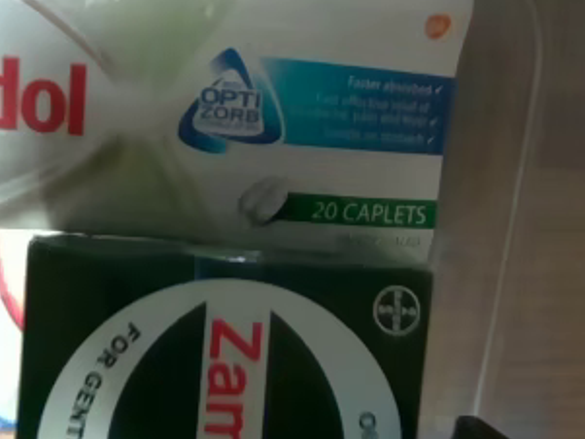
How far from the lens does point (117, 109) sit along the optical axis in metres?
0.115

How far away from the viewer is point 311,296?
10.9 cm

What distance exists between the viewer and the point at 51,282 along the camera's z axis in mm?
101

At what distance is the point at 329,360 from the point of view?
10.9 centimetres

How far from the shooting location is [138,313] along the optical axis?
0.335 feet

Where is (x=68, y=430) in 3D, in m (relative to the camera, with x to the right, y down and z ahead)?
(-0.037, 0.035, 0.099)

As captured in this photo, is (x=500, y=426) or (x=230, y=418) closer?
(x=230, y=418)

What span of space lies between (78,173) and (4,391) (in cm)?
6.0

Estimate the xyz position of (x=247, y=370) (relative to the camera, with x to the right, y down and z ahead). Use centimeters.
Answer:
(-0.8, 2.5, 10.5)

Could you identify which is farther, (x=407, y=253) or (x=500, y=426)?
(x=500, y=426)

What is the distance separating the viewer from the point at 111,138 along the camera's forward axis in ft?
0.381

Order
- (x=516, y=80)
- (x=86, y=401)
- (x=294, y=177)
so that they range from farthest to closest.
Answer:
(x=516, y=80) > (x=294, y=177) > (x=86, y=401)

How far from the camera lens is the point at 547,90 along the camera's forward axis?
7.18 inches

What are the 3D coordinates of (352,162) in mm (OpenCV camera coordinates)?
(11, -11, 125)

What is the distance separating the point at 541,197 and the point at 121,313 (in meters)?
0.131

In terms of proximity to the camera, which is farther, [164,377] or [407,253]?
[407,253]

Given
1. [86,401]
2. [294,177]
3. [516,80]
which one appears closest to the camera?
[86,401]

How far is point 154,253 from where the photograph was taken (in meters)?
0.105

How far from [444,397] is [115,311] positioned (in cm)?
12.1

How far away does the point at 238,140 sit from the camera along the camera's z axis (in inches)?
4.73
